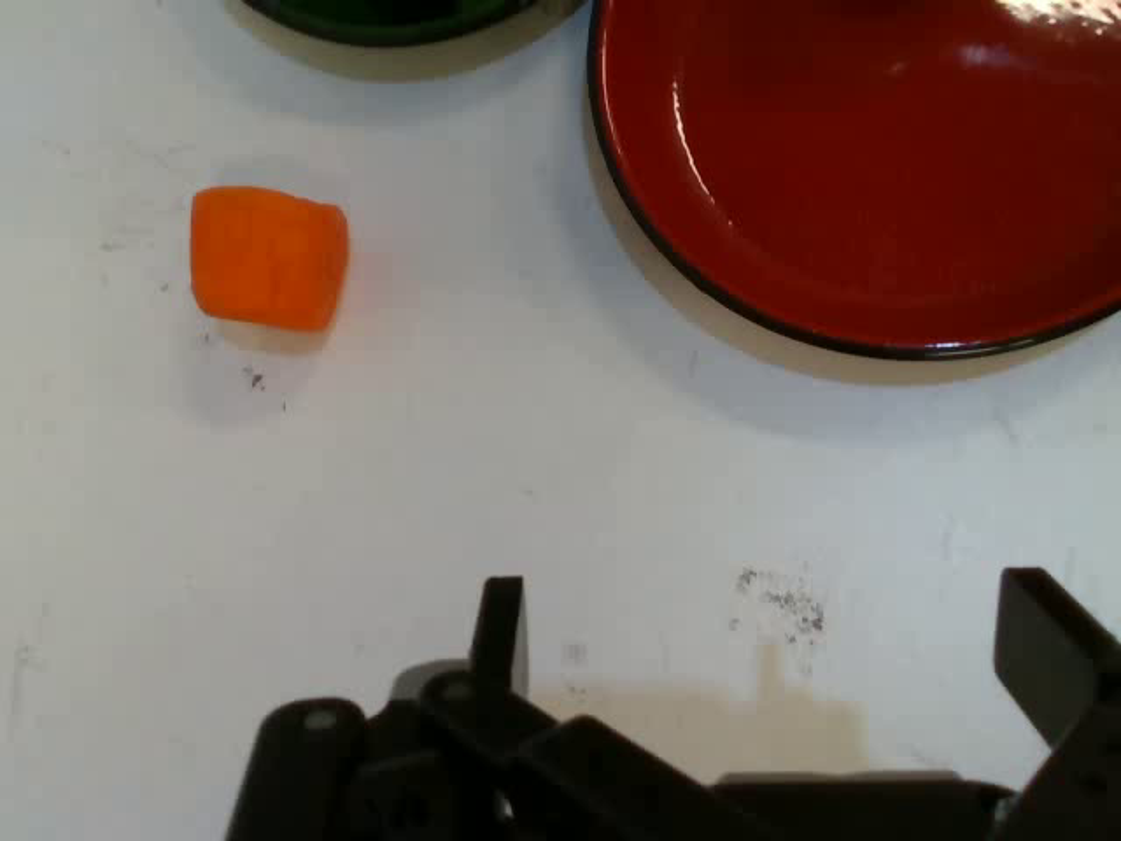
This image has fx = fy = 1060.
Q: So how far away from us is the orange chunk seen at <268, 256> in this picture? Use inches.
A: roughly 15.9 inches
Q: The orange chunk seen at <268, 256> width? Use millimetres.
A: roughly 59 millimetres
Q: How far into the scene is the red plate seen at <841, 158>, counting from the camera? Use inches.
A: roughly 16.2 inches
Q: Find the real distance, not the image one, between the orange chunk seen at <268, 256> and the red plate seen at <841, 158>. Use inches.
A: roughly 8.8 inches
